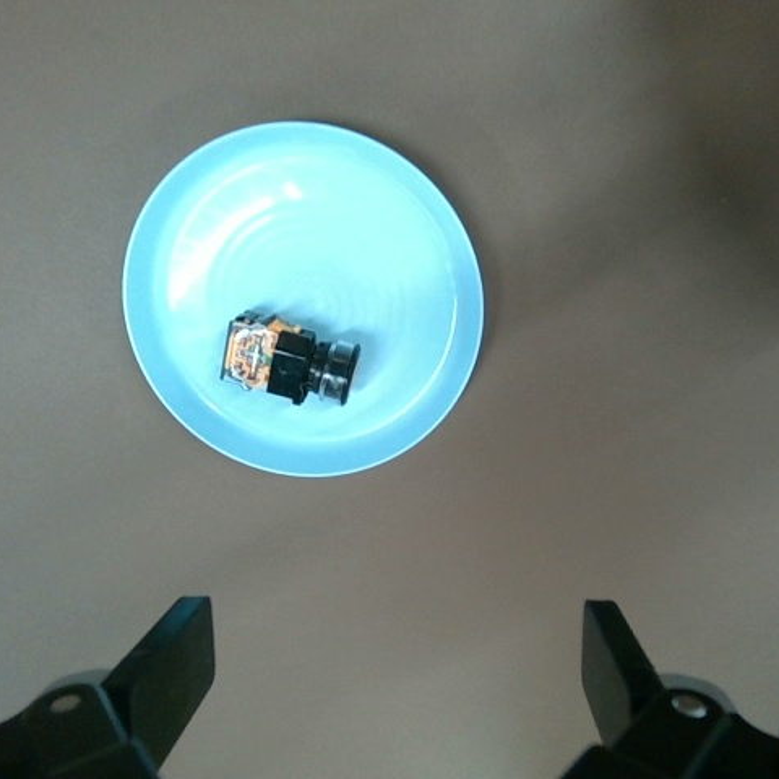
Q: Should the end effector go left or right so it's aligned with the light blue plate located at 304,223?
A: Hmm, left.
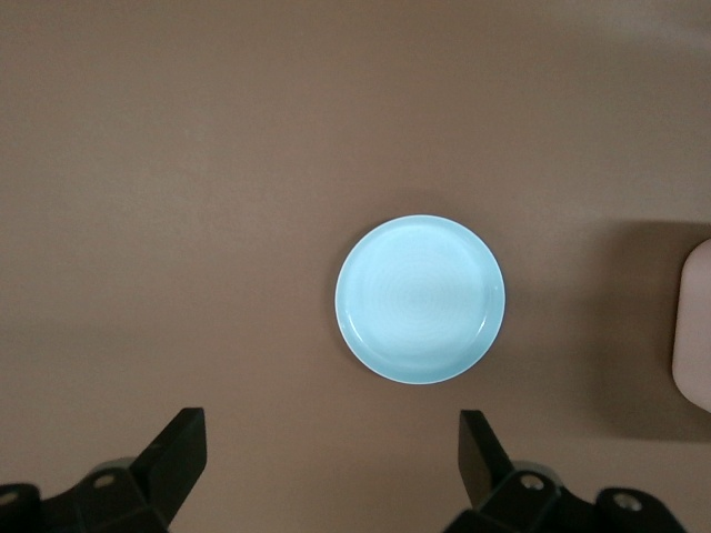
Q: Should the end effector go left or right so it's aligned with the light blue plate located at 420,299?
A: Hmm, right.
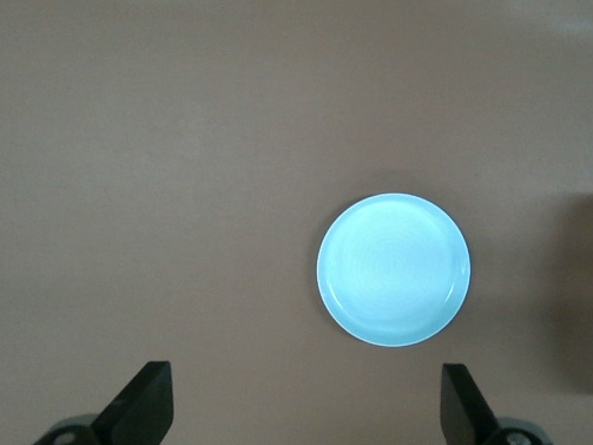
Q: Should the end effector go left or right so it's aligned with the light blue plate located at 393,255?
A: Hmm, right.
